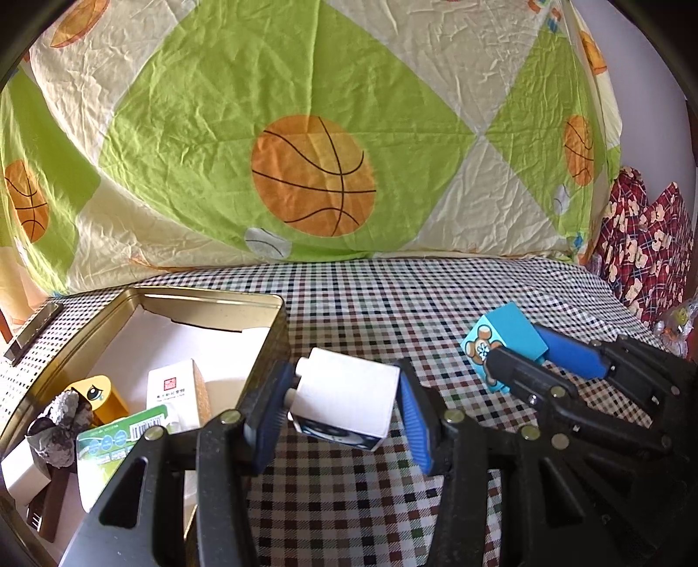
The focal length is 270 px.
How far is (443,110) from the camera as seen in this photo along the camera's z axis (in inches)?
10.75

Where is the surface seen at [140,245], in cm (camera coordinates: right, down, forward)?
(-29.5, -7.8, 30.6)

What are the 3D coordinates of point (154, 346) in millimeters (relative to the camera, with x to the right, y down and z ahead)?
(-178, 46, 207)

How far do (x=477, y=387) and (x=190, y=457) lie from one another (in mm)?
211

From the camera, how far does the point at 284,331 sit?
0.691 feet

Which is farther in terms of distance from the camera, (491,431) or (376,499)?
(376,499)

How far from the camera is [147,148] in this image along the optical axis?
226 mm

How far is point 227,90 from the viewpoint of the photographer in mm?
216

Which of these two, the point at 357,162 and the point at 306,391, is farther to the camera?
the point at 357,162

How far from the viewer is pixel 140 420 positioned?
0.097 m

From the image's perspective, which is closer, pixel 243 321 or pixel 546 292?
pixel 243 321

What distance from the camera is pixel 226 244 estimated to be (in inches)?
13.45

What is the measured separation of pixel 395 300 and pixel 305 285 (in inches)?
4.36

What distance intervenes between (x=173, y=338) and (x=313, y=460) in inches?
6.93

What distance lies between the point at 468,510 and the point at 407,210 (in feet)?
1.154

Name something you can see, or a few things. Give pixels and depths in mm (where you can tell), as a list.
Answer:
- blue block [506, 343]: 117 mm
- small white carton [174, 392]: 146 mm
- yellow block [103, 394]
- white block [349, 392]: 98 mm
- green packet [114, 441]
- quilt [314, 131]: 267 mm

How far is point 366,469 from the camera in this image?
140 millimetres

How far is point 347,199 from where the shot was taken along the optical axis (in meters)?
0.320
